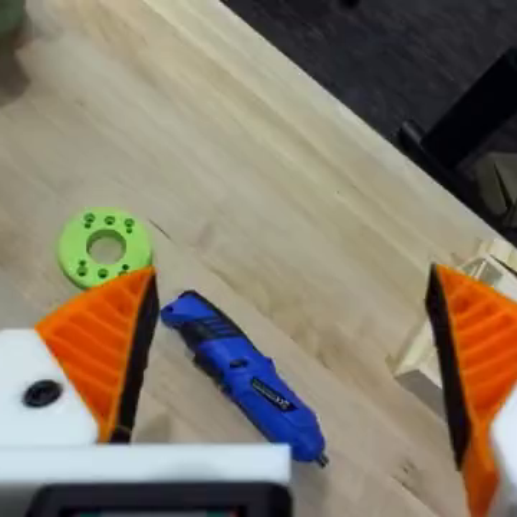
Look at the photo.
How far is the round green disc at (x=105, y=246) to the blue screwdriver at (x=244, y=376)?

19.6 cm

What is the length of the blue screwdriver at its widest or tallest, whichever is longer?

21.8 cm

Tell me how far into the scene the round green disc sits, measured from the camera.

53.9 cm

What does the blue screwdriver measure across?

5.4 cm

